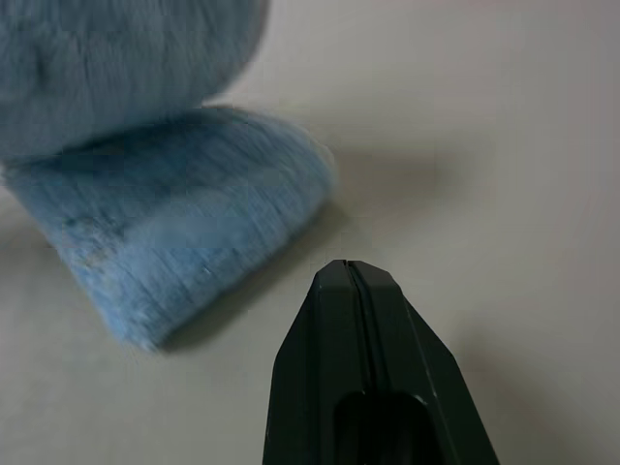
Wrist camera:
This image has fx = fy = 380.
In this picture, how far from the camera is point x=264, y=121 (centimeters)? ~15.0 cm.
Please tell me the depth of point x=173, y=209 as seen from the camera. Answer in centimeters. ~12.8 cm.
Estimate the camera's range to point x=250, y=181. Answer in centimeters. ~13.3 cm.
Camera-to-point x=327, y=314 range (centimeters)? ~6.7 cm.
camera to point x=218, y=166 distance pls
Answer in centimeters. ~13.8 cm.
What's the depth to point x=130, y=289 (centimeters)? ~11.8 cm.
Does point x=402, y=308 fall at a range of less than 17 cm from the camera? Yes.
